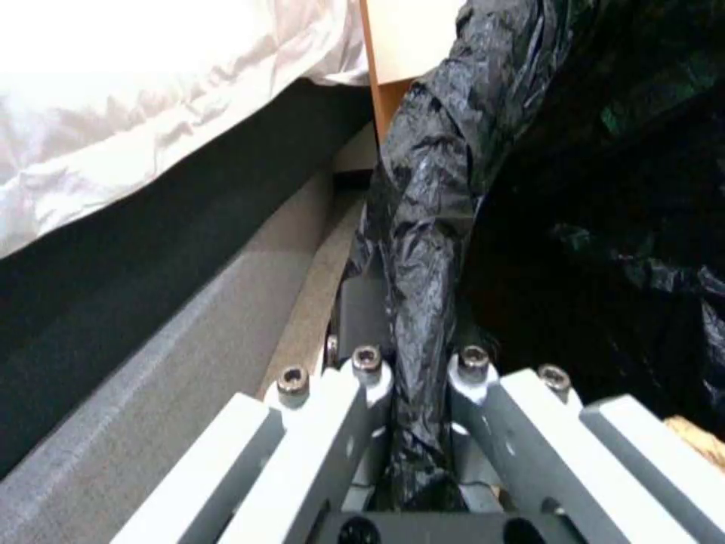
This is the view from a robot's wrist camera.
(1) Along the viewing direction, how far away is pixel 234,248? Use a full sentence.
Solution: Relative to the camera, pixel 234,248 sits at a depth of 0.527 meters.
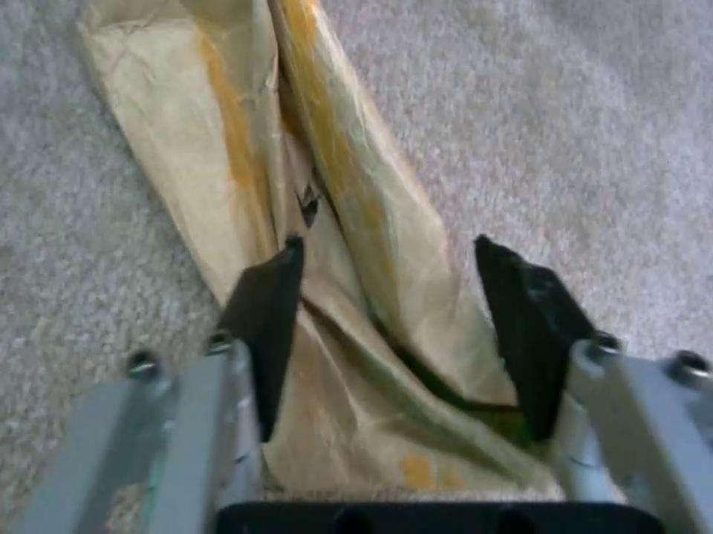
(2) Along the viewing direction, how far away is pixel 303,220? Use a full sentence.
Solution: Relative to the camera, pixel 303,220 sits at a depth of 0.131 meters.
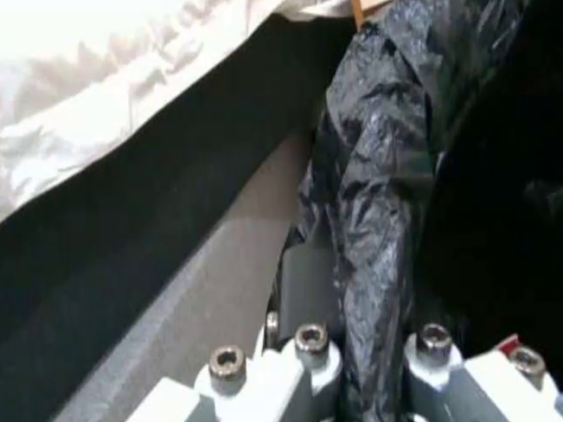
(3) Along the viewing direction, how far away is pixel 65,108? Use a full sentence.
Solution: Relative to the camera, pixel 65,108 sits at a depth of 0.319 meters.
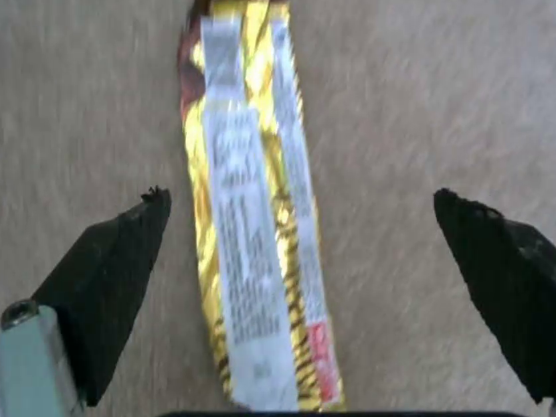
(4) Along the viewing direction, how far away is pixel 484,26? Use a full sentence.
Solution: Relative to the camera, pixel 484,26 sits at a depth of 0.267 meters.
